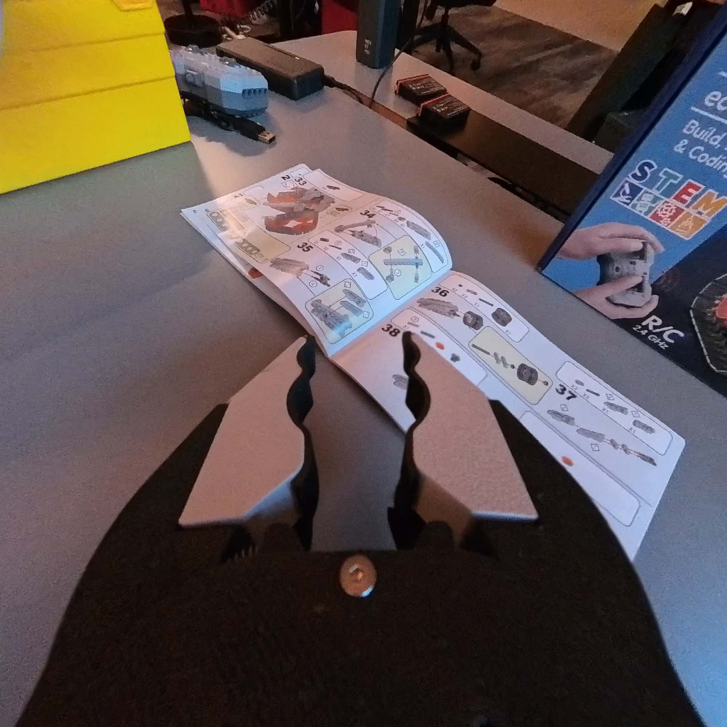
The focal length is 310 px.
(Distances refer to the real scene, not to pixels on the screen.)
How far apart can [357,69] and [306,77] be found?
0.12 m

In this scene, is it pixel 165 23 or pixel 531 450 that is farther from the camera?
pixel 165 23

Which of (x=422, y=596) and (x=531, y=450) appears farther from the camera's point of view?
(x=531, y=450)

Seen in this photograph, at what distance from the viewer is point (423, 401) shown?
9.8 centimetres

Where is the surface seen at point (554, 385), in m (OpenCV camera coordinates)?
(0.122, 0.014, 0.195)

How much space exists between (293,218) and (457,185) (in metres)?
0.17

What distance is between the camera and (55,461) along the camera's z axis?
152 millimetres

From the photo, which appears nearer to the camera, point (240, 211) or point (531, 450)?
point (531, 450)

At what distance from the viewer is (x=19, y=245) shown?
0.22 metres

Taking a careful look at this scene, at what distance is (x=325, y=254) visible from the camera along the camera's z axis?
20.8 cm

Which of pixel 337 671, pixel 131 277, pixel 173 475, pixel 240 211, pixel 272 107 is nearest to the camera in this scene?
pixel 337 671

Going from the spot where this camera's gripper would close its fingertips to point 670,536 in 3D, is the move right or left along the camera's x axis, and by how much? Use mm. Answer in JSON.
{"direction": "right", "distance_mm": 159}

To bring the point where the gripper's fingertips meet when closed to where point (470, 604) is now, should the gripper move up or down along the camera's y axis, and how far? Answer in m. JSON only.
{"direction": "down", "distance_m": 0.050}

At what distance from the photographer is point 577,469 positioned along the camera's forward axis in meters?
0.17

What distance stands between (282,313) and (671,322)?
257 millimetres

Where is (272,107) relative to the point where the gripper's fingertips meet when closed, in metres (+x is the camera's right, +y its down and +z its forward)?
(-0.103, -0.283, 0.200)

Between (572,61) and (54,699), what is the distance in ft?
14.07

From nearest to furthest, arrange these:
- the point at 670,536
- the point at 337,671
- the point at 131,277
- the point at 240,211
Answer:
the point at 337,671 < the point at 670,536 < the point at 131,277 < the point at 240,211

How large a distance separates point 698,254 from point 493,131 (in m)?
0.29

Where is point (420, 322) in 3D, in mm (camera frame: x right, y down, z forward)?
(39, -28, 205)

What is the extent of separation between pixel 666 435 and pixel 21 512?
0.34 metres

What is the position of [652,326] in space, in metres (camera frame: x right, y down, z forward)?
(0.199, -0.026, 0.209)

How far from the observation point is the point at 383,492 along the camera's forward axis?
0.16 m

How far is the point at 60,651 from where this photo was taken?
45 millimetres

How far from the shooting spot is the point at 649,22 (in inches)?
38.84

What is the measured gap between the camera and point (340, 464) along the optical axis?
6.39 inches

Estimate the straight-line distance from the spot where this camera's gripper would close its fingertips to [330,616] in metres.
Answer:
0.12
